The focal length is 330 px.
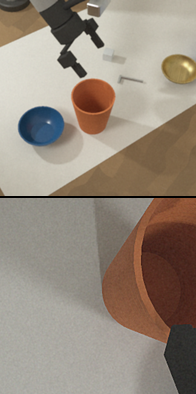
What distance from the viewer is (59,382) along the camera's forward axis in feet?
0.715

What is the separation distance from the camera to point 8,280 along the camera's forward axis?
0.216 metres

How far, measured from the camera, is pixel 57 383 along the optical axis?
217 mm

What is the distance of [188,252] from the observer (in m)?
0.222

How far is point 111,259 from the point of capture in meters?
0.236

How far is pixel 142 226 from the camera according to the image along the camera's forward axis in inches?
5.52

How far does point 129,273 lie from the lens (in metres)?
0.147

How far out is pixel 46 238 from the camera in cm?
22.6
